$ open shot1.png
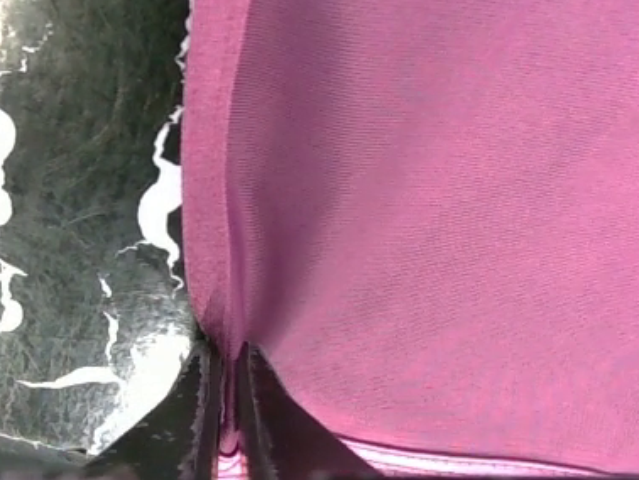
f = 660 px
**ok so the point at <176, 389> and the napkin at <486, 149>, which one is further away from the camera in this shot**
The napkin at <486, 149>

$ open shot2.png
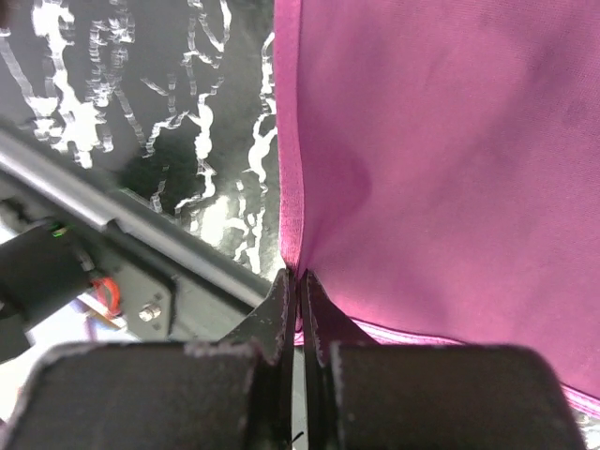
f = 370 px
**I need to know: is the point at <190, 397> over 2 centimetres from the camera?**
Yes

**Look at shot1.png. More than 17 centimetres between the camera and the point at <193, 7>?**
No

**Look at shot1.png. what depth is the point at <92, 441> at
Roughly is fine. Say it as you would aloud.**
Sixteen centimetres

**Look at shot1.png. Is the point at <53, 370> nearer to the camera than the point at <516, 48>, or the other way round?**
The point at <516, 48>

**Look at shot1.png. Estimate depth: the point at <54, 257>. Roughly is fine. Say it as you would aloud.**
Thirteen centimetres

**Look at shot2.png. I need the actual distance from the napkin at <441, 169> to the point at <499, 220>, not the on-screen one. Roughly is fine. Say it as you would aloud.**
Three centimetres

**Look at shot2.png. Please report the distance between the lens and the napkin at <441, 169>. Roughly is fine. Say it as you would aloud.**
Fourteen centimetres

